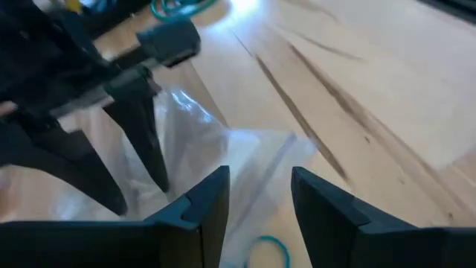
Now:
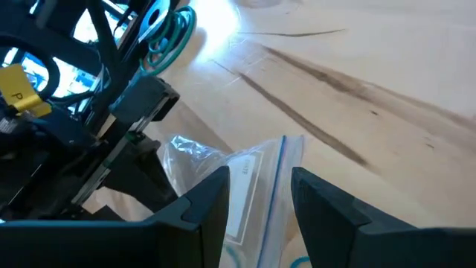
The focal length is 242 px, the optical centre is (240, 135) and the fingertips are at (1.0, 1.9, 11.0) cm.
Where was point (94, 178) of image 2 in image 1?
[89, 98]
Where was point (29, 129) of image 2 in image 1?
[48, 16]
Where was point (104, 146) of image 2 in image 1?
[114, 69]
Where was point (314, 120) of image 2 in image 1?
[315, 128]
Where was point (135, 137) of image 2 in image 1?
[147, 74]
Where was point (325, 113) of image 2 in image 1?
[326, 124]
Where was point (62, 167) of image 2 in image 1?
[62, 71]
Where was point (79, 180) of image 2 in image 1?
[71, 92]
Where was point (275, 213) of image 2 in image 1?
[258, 202]
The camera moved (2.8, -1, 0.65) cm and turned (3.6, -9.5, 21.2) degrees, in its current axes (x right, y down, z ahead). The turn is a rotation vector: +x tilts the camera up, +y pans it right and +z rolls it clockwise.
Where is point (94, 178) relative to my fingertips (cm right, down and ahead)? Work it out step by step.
Same point in image 1: (89, 98)
Lens distortion: small
Corrected for the turn = (89, 98) rotated by (-3.6, 9.5, -21.2) degrees = (139, 161)
Disparity in x = 139 − 94 = 45 px
Pixels from centre = 139 − 240 = -101 px
Depth = (focal length × move right − pixels from centre × move ahead) ÷ disparity = (242 × 2.8 − (-101) × 0.65) ÷ 45 = (677.6 − (-65.65)) ÷ 45 = 743.25 ÷ 45 = 16.5 cm
Right of the camera = (x − centre x) × depth ÷ focal length = (94 − 240) × 16.5 ÷ 242 = -10.0 cm
Down from the camera = (y − centre y) × depth ÷ focal length = (178 − 135) × 16.5 ÷ 242 = 2.9 cm
From the fingertips = (right, down, depth) − fingertips = (-10.0, 2.9, 16.5) − (1.0, 1.9, 11.0) = (-11.0, 1.0, 5.5) cm
Is that point where the fingertips would close? no
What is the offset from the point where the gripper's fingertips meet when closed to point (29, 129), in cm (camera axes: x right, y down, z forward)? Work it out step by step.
Same point in image 1: (48, 16)
Lens distortion: small
Corrected for the turn = (48, 16) rotated by (-3.6, 9.5, -21.2) degrees = (86, 106)
Disparity in x = 86 − 29 = 57 px
Pixels from centre = 86 − 240 = -154 px
Depth = (focal length × move right − pixels from centre × move ahead) ÷ disparity = (242 × 2.8 − (-154) × 0.65) ÷ 57 = (677.6 − (-100.1)) ÷ 57 = 777.7 ÷ 57 = 13.6 cm
Right of the camera ≈ -12.1 cm
Down from the camera ≈ -0.4 cm
From the fingertips = (right, down, depth) − fingertips = (-12.1, -0.4, 13.6) − (1.0, 1.9, 11.0) = (-13.1, -2.3, 2.6) cm
Is that point where the fingertips would close? no
